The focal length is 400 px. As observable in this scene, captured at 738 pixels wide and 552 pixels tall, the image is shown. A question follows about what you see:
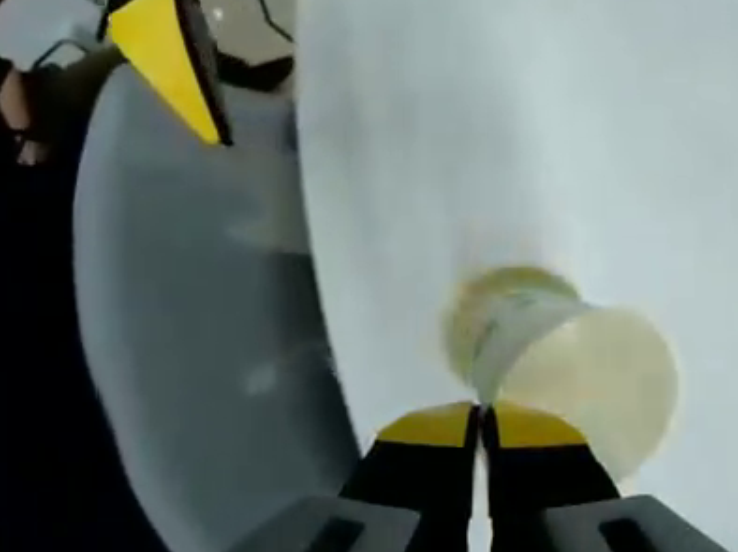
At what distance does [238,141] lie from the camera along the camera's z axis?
29.2cm

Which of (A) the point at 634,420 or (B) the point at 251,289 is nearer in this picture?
(A) the point at 634,420

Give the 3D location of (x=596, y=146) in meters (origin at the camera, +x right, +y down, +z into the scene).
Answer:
(0.159, -0.092, 0.237)

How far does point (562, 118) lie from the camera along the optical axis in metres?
0.244

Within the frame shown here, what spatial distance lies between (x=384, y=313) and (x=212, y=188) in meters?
0.160

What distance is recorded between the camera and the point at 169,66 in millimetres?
87

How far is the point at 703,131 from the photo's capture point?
20.6 cm

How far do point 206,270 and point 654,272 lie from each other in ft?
1.064

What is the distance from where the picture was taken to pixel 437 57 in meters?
0.272

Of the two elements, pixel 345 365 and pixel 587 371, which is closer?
pixel 587 371

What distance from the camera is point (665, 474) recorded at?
0.751ft

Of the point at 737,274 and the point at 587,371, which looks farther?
the point at 737,274

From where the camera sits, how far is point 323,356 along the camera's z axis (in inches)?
13.81

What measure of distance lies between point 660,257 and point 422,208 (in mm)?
179

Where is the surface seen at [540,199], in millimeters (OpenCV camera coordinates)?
(118, -53, 253)

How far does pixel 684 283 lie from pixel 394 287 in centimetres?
21.7

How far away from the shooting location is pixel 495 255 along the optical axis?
0.872 ft

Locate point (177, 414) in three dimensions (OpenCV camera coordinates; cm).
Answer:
(-14.1, 9.9, 24.7)

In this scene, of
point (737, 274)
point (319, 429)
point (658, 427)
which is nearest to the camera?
point (658, 427)

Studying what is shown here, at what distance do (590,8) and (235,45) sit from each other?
142.8cm

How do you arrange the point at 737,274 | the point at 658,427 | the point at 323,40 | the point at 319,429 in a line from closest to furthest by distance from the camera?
the point at 658,427
the point at 737,274
the point at 323,40
the point at 319,429

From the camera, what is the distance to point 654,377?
0.320 feet

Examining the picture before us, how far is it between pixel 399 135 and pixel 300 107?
0.094 m
